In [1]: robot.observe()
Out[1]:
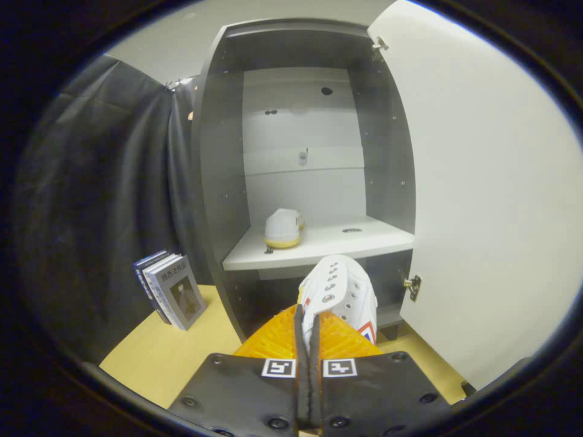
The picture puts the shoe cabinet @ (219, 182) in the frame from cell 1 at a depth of 32.5 cm.
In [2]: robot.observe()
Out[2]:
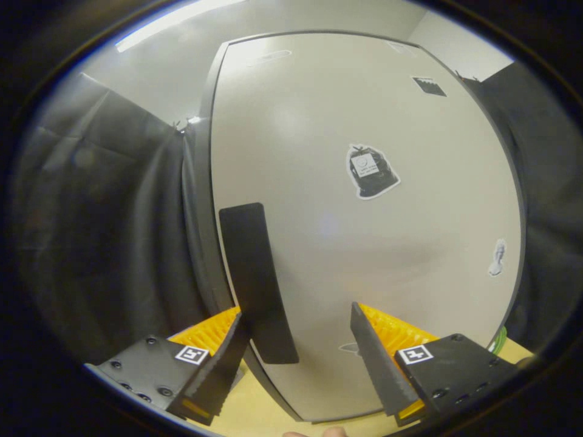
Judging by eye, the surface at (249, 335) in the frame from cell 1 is 33.8 cm from the camera.
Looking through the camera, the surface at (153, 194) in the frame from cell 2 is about 66.5 cm away.
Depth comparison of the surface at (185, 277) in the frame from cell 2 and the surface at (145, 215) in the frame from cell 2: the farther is the surface at (185, 277) in the frame from cell 2.
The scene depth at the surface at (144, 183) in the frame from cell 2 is 62.2 cm.
